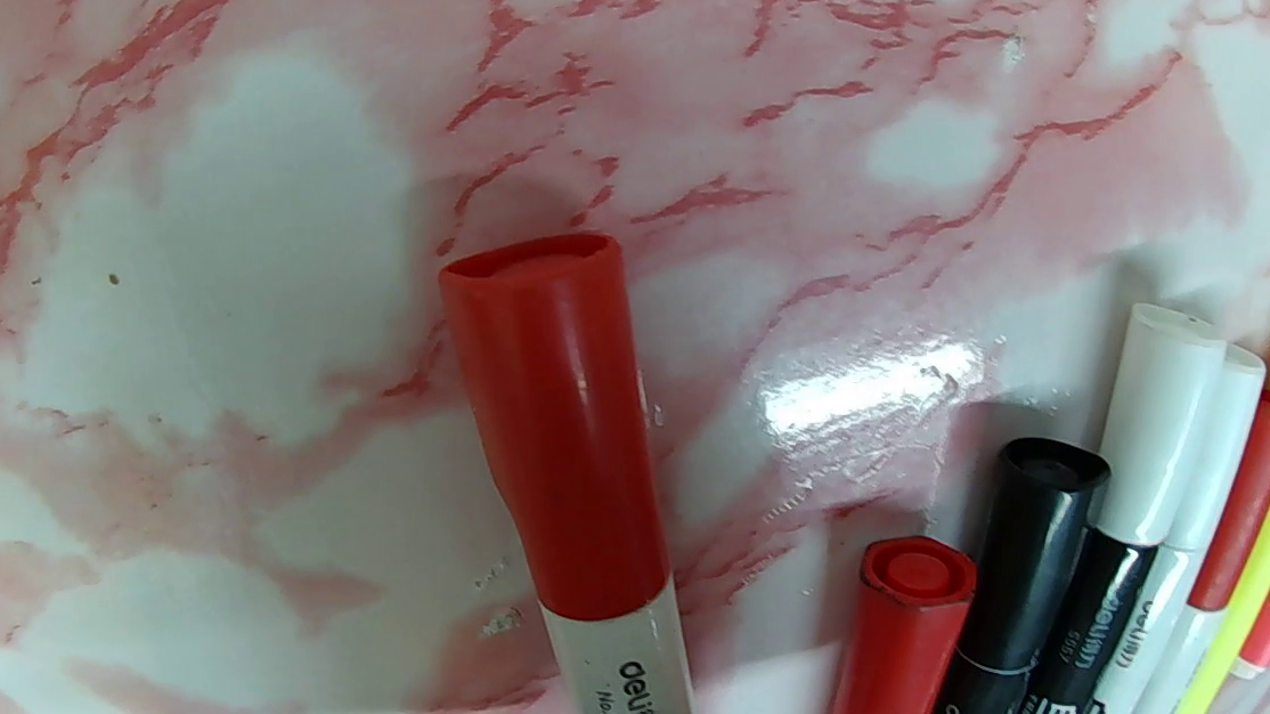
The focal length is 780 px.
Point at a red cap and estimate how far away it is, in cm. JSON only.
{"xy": [542, 309], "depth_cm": 6.7}
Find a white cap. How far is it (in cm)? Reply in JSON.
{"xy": [1170, 350], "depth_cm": 8.1}
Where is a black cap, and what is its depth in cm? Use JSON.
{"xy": [1048, 480], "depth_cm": 8.7}
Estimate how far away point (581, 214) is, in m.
0.08
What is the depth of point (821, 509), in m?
0.10
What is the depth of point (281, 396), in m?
0.08
